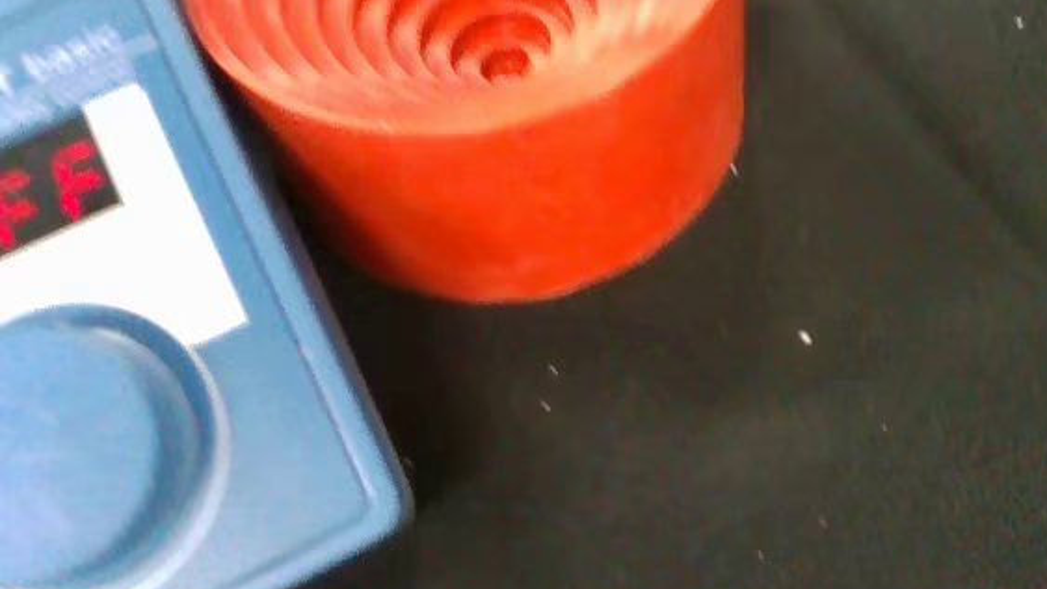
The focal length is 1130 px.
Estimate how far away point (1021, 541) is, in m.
0.17
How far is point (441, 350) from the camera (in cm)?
19.8
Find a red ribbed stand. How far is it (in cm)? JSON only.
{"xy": [504, 134], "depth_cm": 16.4}
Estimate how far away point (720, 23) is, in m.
0.18
